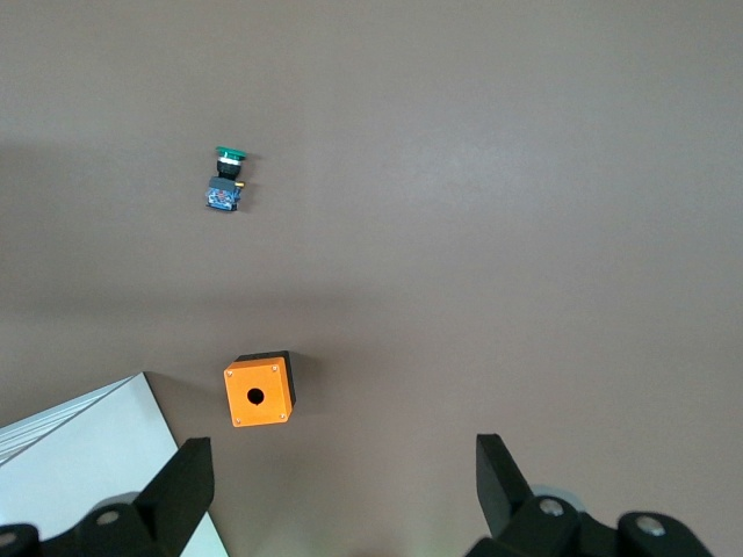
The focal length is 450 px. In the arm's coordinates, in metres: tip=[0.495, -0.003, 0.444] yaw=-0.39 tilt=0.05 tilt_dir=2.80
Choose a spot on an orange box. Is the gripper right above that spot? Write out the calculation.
Orange box: at (258, 392)
Where the gripper would land: (378, 284)
Offset right in the picture ≈ -0.156 m
Offset up in the picture ≈ -0.132 m
Picture right, in the arm's axes = (cos(yaw), sin(yaw)) = (cos(-0.39), sin(-0.39)) = (0.925, -0.380)
Picture up, in the arm's axes = (-sin(yaw), cos(yaw)) = (0.380, 0.925)
Move = offset right × picture right + offset up × picture up = -0.156 × (0.925, -0.380) + (-0.132) × (0.380, 0.925) = (-0.194, -0.063) m
Goal = tip + move = (0.495, -0.003) + (-0.194, -0.063) = (0.301, -0.066) m
Distance to move = √((-0.194)² + (-0.063)²) = 0.204 m
Lined up (within 0.02 m)? 0.204 ≥ 0.02, so no
